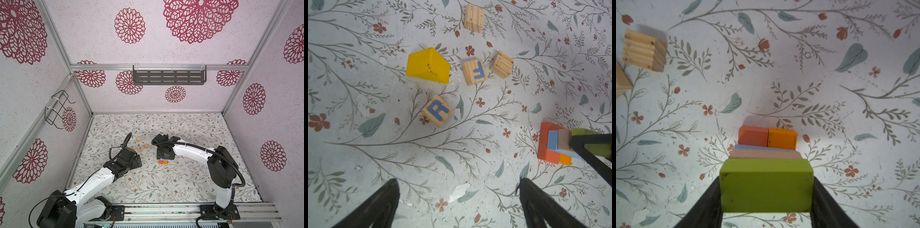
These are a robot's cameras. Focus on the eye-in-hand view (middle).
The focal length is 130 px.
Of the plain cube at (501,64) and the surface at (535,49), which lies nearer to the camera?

The plain cube at (501,64)

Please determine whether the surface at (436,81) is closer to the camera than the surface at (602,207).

Yes

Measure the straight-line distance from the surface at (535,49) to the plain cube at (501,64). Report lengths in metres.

0.103m

